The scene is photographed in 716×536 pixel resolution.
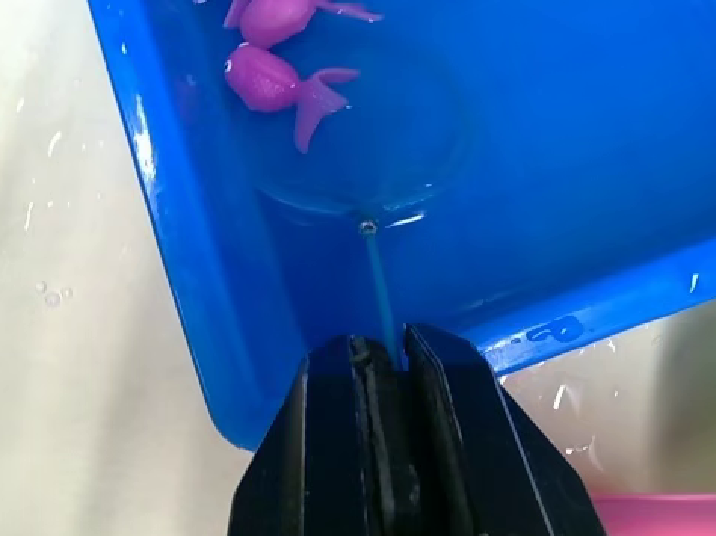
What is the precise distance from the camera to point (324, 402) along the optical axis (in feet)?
0.22

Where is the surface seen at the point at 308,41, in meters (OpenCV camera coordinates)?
(-0.015, -0.068, 0.180)

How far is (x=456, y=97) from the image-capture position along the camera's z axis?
17.8 centimetres

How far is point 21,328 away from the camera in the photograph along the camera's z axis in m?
0.20

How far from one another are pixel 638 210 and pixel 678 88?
0.04m

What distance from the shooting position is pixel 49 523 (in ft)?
0.61

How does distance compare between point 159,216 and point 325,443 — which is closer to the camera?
point 325,443

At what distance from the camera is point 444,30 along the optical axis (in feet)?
0.59

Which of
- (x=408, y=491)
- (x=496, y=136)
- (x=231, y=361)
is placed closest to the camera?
(x=408, y=491)

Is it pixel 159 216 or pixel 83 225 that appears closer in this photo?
pixel 159 216

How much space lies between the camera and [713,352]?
176 millimetres

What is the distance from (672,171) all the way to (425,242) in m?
0.08

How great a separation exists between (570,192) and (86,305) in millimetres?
160

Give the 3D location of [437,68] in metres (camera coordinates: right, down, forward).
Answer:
(0.023, -0.059, 0.178)

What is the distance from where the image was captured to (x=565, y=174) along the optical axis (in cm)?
17.6

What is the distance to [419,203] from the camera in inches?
6.74

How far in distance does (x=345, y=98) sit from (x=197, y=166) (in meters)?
0.07
